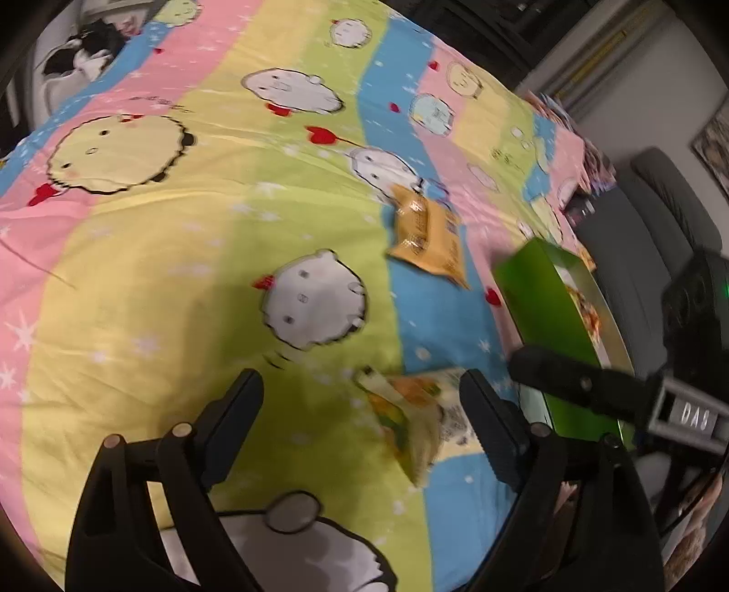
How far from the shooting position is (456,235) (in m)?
0.243

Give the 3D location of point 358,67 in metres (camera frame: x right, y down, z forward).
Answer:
(-0.013, -0.425, 0.386)

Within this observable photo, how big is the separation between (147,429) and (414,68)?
0.653m

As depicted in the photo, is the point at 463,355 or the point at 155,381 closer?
the point at 155,381

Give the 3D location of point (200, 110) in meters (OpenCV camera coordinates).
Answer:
(-0.179, -0.204, 0.213)

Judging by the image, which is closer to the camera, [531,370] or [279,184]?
[531,370]

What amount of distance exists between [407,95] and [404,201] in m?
0.387

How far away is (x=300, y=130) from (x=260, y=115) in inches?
2.10

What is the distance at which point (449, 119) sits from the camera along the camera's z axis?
0.495m

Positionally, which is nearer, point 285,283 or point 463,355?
point 285,283

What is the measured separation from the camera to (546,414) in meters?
0.220

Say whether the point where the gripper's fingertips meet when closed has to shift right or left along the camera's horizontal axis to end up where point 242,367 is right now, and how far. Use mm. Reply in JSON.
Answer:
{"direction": "left", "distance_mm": 64}

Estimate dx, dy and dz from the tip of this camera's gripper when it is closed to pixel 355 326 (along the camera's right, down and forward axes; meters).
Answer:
(-0.006, -0.016, 0.049)

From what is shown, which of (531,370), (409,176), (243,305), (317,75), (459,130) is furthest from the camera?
(459,130)

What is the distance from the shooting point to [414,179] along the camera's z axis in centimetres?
32.4

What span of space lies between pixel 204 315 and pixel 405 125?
18.17 inches

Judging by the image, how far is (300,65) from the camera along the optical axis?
0.347 metres

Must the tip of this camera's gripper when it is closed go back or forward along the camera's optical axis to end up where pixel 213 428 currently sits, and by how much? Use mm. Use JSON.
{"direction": "back", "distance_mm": 60}

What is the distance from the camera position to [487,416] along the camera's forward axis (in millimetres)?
83

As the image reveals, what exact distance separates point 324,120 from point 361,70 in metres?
0.214

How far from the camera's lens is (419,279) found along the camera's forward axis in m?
0.233

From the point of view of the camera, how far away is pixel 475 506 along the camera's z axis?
140 mm

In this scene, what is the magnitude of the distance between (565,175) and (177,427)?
0.954m

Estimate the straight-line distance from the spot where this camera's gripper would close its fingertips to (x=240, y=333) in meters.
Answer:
0.071

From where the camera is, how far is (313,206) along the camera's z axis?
0.218 meters

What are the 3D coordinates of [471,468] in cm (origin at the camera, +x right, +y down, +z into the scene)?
(7.2, 11.7, 15.5)

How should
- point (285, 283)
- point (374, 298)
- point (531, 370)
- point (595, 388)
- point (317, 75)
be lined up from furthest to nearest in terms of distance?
point (317, 75) → point (374, 298) → point (285, 283) → point (531, 370) → point (595, 388)
